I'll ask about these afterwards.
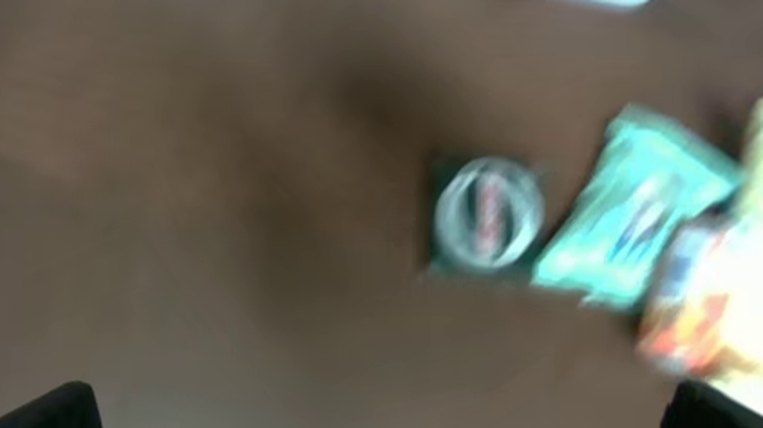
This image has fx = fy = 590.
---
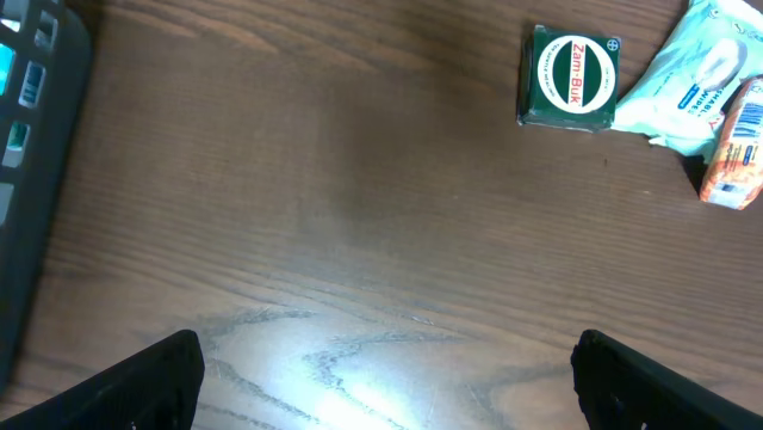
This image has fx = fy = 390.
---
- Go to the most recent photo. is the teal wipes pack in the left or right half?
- right
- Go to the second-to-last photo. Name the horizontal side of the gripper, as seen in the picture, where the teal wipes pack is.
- right
